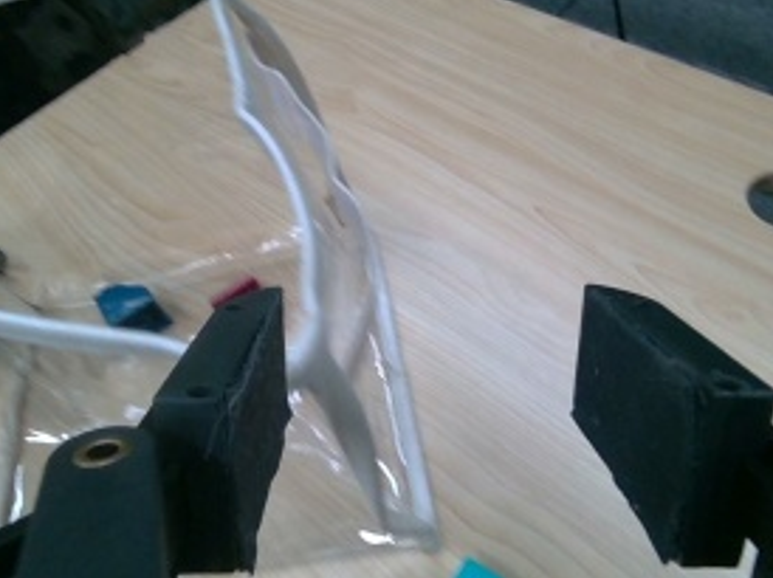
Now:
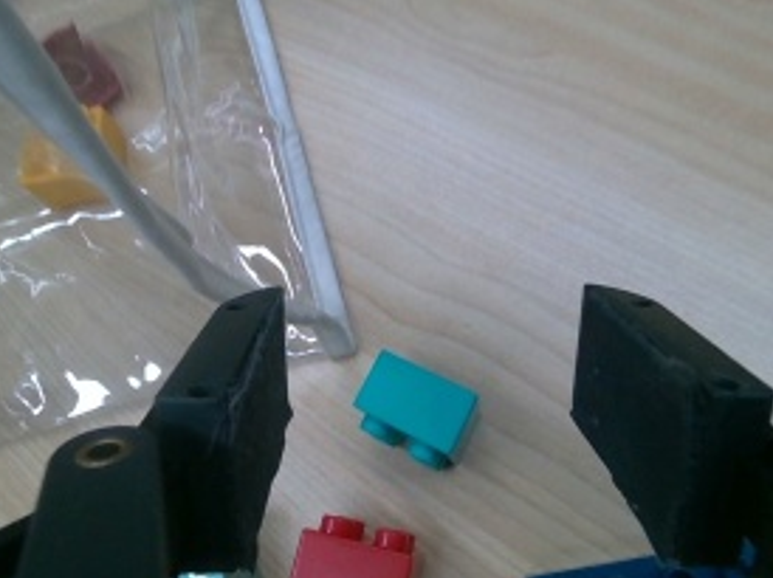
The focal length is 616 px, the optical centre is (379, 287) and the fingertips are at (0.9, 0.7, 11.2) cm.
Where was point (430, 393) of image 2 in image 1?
out of view
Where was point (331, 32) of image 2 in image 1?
[431, 297]
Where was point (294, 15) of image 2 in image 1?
[405, 280]
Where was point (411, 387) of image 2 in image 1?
out of view
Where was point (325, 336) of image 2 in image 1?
[423, 539]
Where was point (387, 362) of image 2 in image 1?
[471, 567]
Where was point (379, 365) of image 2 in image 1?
[465, 570]
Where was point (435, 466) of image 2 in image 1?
out of view
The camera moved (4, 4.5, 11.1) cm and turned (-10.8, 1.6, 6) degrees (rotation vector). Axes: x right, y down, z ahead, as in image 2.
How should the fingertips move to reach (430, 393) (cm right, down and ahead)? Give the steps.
In image 1: out of view, so can't triangulate
Depth by eye ≈ 17.4 cm
Right of the camera = (x - centre x) * depth / focal length = (430 - 379) * 17.4 / 616 = 1.4 cm
Down from the camera = (y - centre y) * depth / focal length = (393 - 287) * 17.4 / 616 = 3.0 cm
Offset = (right, down, depth) - fingertips = (1.4, 3.0, 17.4) - (0.9, 0.7, 11.2) = (0.5, 2.3, 6.2) cm
Between the fingers? no
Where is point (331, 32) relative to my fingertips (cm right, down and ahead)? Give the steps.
In image 1: (431, 297)
Lens distortion: small
Without the rotation = (431, 297) rotated by (10.8, -1.6, -6) degrees = (409, 175)
Disparity in y = 175 - 32 = 143 px
Pixels from centre = 175 - 287 = -112 px
Depth = (focal length * move down - pixels from centre * move ahead) / disparity = (616 * 4.5 - (-112) * 11.1) / 143 = (2772 - (-1243.2)) / 143 = 4015.2 / 143 = 28.1 cm
Right of the camera = (x - centre x) * depth / focal length = (331 - 379) * 28.1 / 616 = -2.2 cm
Down from the camera = (y - centre y) * depth / focal length = (32 - 287) * 28.1 / 616 = -11.6 cm
Offset = (right, down, depth) - fingertips = (-2.2, -11.6, 28.1) - (0.9, 0.7, 11.2) = (-3.1, -12.3, 16.9) cm
Between the fingers? no
